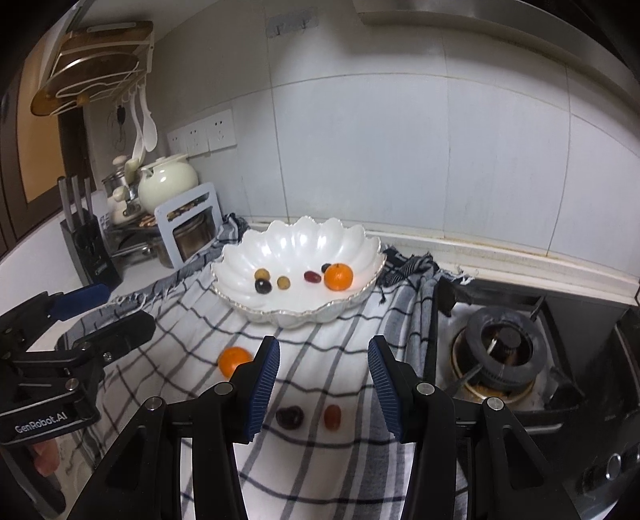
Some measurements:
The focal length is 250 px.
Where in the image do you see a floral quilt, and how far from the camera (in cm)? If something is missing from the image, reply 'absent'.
absent

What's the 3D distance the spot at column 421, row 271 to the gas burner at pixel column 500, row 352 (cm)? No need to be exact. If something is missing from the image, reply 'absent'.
roughly 20cm

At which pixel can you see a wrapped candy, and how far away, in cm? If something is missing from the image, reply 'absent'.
absent

